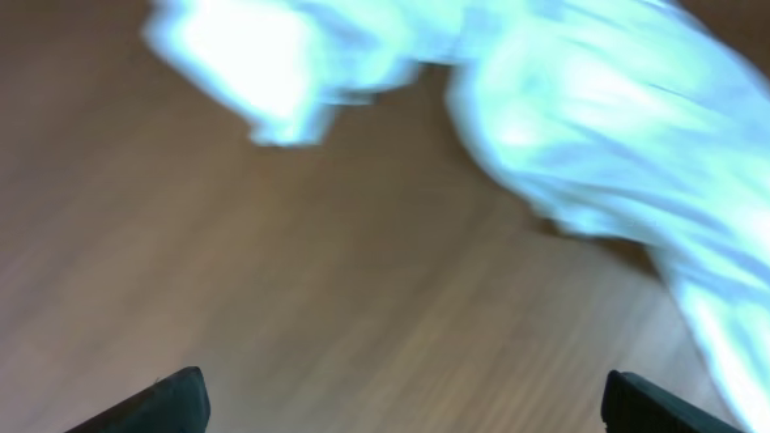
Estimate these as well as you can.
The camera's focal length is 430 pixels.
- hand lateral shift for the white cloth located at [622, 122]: right by 13.0 cm
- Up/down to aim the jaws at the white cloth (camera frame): up
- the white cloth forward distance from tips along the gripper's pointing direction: 20.1 cm
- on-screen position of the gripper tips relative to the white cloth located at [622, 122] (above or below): below
